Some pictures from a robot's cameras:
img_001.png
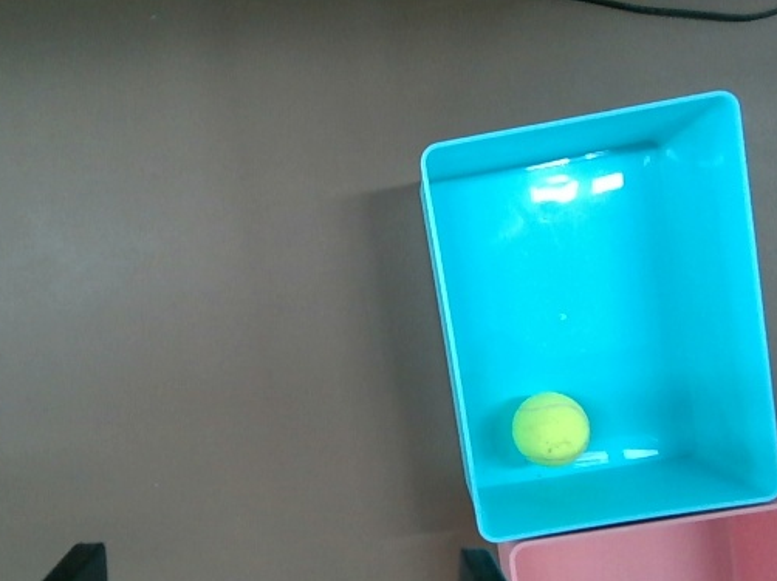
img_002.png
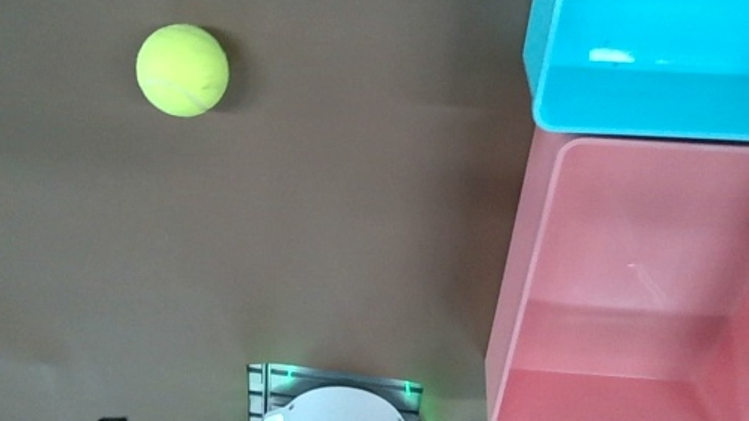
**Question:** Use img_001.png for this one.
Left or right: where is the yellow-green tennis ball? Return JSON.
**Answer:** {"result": "right"}

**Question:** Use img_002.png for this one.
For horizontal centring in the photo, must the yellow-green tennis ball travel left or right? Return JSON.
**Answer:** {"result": "right"}

